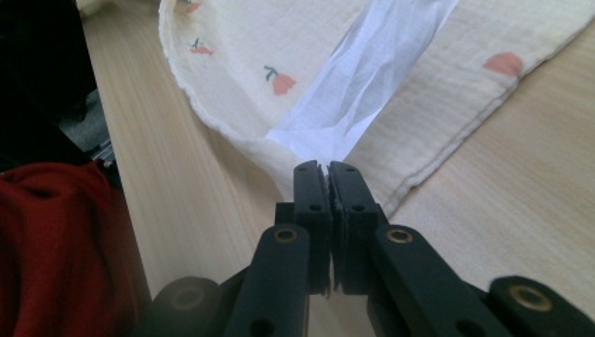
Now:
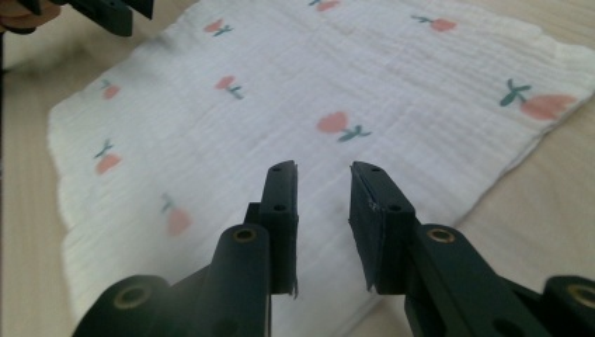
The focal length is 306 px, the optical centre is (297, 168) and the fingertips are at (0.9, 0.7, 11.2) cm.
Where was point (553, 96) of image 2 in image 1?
out of view
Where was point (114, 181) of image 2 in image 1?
[214, 60]
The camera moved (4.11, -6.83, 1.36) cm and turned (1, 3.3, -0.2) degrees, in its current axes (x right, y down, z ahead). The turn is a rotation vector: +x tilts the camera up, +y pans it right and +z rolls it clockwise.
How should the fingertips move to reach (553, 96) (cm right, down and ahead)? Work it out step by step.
Match in image 1: out of view, so can't triangulate
Estimated depth ~ 14.4 cm
Right of the camera ~ 12.2 cm
Down from the camera ~ -3.4 cm
Offset = (right, down, depth) - fingertips = (12.2, -3.4, 14.4) - (0.9, 0.7, 11.2) = (11.3, -4.1, 3.2) cm
Between the fingers? no
